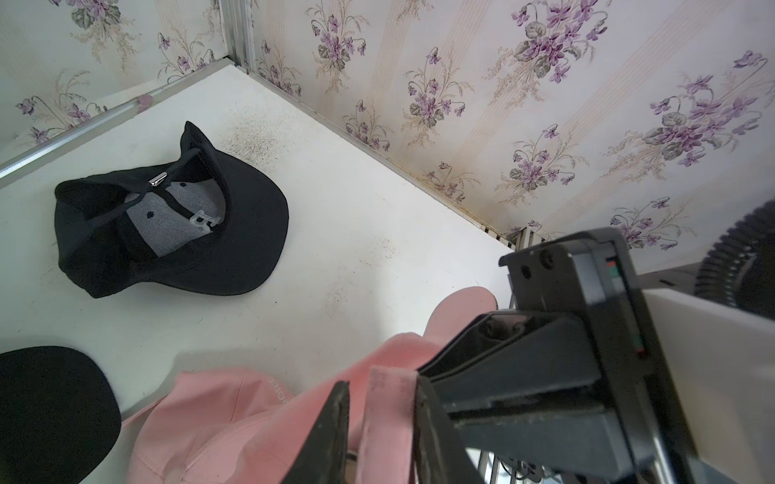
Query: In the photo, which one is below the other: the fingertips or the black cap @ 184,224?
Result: The fingertips
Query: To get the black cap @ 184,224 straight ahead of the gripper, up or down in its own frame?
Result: Down
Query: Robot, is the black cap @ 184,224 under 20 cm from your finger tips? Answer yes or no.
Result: No
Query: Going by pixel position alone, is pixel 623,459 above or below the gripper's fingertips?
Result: Below
